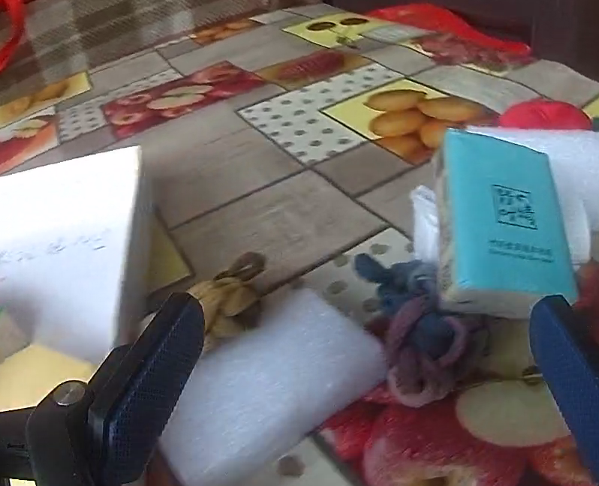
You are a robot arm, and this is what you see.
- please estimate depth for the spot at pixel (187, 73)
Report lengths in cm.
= 51.0
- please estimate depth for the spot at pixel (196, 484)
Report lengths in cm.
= 14.1
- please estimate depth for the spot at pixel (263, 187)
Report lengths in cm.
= 30.2
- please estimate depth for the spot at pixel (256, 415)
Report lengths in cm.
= 15.4
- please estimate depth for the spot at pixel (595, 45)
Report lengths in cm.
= 44.2
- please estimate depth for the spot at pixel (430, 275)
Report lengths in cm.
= 17.7
